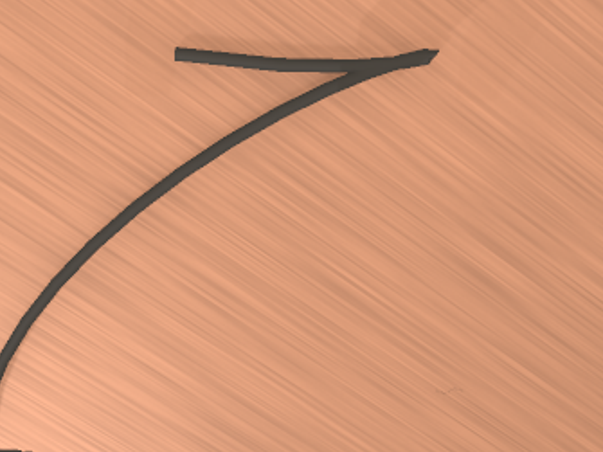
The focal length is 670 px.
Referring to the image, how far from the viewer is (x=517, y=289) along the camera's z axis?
193 millimetres

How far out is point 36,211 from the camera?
17.0 centimetres

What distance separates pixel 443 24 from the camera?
170 millimetres

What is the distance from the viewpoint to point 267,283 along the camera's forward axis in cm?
18.4

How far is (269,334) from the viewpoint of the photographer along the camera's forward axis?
7.40 inches

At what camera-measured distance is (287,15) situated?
165 mm
